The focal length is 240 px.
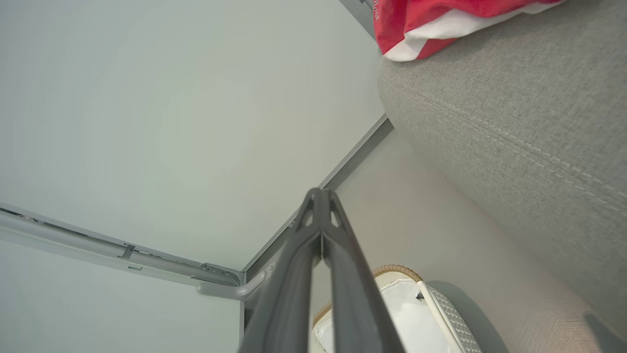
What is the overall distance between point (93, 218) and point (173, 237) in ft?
0.84

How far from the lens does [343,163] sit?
0.83 m

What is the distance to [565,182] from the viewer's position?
5.95 inches

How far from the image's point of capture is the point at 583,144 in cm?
13.9

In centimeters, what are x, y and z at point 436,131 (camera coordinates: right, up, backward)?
(14.2, 7.5, -27.9)

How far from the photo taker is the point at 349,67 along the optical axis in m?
0.65

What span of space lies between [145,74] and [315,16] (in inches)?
17.12

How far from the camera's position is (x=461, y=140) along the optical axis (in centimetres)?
24.0

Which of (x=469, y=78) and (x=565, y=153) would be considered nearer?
(x=565, y=153)

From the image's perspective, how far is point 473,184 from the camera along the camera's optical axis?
0.26 metres

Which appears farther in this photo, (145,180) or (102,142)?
(145,180)

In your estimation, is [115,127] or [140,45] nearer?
[140,45]

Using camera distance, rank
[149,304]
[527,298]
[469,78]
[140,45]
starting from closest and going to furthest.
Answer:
1. [469,78]
2. [527,298]
3. [140,45]
4. [149,304]

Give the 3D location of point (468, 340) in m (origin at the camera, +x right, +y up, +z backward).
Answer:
(0.233, -0.221, -0.353)

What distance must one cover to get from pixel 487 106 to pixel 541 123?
5.0cm

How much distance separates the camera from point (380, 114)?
0.74 meters

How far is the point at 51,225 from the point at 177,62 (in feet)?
2.31

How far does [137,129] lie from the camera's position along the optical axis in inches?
25.07

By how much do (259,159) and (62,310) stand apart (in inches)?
25.79

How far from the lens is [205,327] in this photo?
2.600 feet

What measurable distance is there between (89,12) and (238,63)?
31.5cm

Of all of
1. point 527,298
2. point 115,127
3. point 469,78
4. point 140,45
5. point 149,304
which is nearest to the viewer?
point 469,78

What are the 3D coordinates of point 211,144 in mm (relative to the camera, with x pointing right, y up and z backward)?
(-306, 149, -706)
